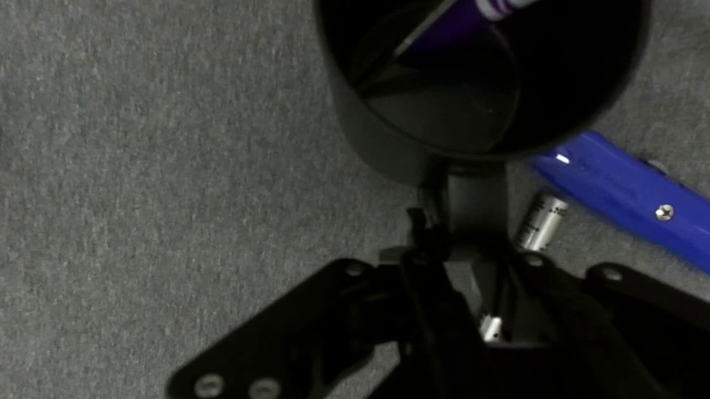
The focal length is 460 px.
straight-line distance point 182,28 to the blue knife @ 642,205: 232mm
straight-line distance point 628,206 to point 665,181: 21mm
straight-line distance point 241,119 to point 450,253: 132mm
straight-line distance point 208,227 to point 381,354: 120mm
